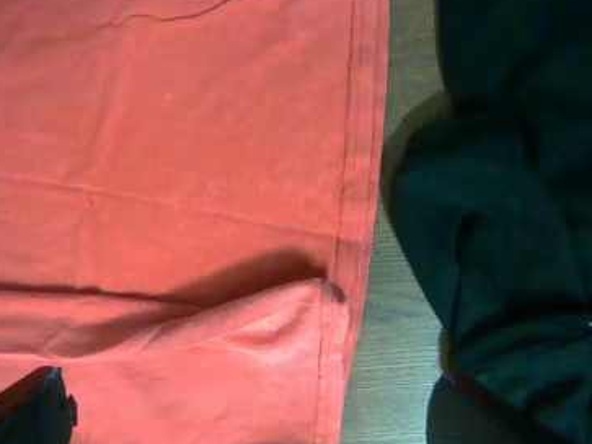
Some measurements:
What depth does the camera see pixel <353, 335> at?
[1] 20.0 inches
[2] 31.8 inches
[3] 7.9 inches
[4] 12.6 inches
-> [4] 12.6 inches
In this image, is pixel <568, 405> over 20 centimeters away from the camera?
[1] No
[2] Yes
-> [2] Yes
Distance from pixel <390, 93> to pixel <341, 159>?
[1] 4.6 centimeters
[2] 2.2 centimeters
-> [1] 4.6 centimeters
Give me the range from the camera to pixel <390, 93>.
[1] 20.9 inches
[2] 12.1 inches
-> [2] 12.1 inches
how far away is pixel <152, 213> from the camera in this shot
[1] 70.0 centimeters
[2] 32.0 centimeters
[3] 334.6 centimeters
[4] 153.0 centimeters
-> [2] 32.0 centimeters
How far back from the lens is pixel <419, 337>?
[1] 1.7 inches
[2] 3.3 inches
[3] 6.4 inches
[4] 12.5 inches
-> [4] 12.5 inches
